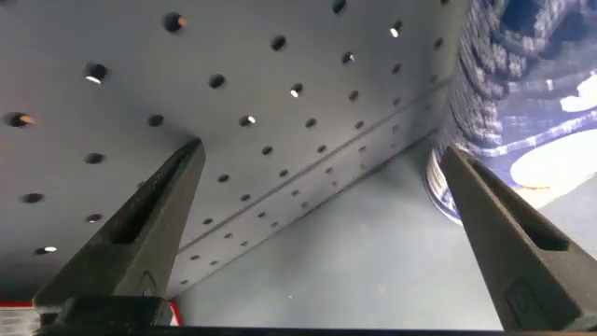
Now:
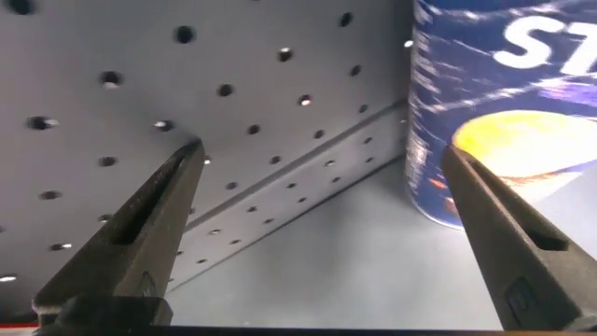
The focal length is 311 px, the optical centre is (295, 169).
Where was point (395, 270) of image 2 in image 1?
[415, 237]
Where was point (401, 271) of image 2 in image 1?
[420, 237]
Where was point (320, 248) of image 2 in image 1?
[348, 223]
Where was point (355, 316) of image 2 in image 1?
[384, 278]
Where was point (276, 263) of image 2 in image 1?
[309, 238]
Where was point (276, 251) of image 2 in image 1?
[308, 227]
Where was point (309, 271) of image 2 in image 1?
[340, 242]
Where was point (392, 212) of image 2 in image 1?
[409, 188]
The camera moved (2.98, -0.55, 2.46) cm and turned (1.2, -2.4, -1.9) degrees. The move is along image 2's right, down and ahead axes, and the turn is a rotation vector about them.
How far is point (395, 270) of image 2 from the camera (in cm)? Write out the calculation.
In image 1: (415, 237)
Lens distortion: small
Without the rotation = (415, 237) rotated by (-1.2, 2.4, 1.9) degrees = (428, 249)
Disparity in x = 428 − 395 = 33 px
Pixels from centre = 428 − 295 = 133 px
Depth = (focal length × move right − pixels from centre × move ahead) / disparity = (311 × 2.98 − 133 × 2.46) / 33 = (926.78 − 327.18) / 33 = 599.6 / 33 = 18.2 cm
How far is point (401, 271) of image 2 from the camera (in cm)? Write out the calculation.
In image 1: (420, 237)
Lens distortion: small
Without the rotation = (420, 237) rotated by (-1.2, 2.4, 1.9) degrees = (434, 250)
Disparity in x = 434 − 401 = 33 px
Pixels from centre = 434 − 295 = 139 px
Depth = (focal length × move right − pixels from centre × move ahead) / disparity = (311 × 2.98 − 139 × 2.46) / 33 = (926.78 − 341.94) / 33 = 584.84 / 33 = 17.7 cm
